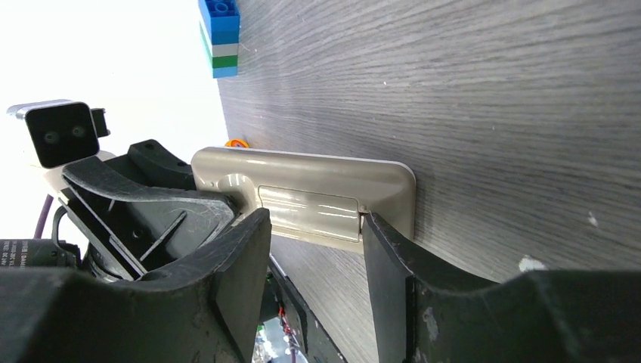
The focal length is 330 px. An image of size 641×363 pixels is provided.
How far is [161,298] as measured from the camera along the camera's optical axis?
49 millimetres

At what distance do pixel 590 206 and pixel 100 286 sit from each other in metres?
0.11

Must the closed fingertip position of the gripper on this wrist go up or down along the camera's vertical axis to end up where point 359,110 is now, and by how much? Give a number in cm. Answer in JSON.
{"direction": "up", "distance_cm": 5.7}

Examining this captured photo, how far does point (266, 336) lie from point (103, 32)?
0.73m

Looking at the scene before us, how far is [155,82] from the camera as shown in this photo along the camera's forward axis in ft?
2.00

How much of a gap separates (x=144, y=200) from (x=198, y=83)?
51.1 cm

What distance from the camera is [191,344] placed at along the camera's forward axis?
0.06 m

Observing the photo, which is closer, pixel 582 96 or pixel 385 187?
pixel 582 96

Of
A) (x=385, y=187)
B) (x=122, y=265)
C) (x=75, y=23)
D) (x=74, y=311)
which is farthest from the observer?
(x=75, y=23)

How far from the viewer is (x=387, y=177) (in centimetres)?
14.4

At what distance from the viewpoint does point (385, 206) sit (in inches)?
5.78

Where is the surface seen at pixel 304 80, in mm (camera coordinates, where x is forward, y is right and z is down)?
(240, -13, -75)

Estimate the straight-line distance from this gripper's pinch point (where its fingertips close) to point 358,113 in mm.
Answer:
69

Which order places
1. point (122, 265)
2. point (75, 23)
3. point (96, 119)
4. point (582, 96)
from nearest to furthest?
point (582, 96)
point (122, 265)
point (96, 119)
point (75, 23)

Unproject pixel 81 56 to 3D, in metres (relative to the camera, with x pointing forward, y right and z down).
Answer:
(0.557, -0.415, -0.217)

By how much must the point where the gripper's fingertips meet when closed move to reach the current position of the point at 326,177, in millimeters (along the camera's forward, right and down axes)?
(4, 5, -19)

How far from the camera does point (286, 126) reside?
0.30 metres

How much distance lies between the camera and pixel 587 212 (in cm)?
8.8

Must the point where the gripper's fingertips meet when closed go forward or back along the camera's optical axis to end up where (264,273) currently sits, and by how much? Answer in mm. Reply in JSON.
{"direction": "back", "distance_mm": 18}

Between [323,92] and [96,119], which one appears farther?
[96,119]

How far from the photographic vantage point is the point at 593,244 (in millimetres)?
89

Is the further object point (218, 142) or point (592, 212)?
point (218, 142)

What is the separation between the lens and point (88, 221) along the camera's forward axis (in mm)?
212

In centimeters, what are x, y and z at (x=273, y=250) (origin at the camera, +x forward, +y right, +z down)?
(49.7, -7.5, 10.3)

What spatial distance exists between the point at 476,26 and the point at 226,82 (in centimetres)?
47.2

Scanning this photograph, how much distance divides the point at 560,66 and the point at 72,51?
701 mm

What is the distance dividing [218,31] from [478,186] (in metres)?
0.34
